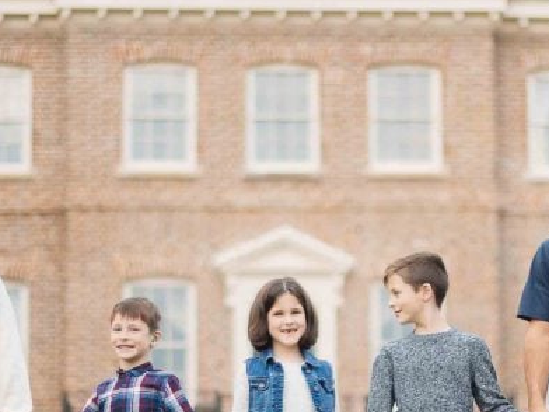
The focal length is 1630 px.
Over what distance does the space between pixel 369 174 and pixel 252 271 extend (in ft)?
7.05

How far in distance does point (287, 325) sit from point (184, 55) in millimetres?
16096

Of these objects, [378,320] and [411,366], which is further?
[378,320]

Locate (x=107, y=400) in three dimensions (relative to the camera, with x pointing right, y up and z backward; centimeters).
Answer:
(-78, -90, -756)

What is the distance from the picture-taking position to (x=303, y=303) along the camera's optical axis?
7581 mm

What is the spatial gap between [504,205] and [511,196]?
0.19 m

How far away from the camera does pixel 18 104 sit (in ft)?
77.8

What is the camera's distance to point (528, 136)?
23.9 metres

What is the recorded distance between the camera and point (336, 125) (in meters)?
23.3

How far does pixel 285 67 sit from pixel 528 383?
53.4ft

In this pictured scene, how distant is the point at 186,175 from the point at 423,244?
11.4ft

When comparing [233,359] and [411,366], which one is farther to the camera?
[233,359]

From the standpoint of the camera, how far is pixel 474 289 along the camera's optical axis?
22.8 metres

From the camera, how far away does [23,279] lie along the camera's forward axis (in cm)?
2328

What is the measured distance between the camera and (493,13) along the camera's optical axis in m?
23.2

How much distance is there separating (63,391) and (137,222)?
2.59 meters

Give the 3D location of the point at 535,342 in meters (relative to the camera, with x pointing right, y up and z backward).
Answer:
(1.18, -0.62, -7.32)

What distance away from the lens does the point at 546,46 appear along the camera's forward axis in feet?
78.8

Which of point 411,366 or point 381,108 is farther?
point 381,108

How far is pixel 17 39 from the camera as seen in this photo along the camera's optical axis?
2372 cm

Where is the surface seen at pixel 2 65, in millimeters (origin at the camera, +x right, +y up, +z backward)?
(-3951, 2039, -23736)
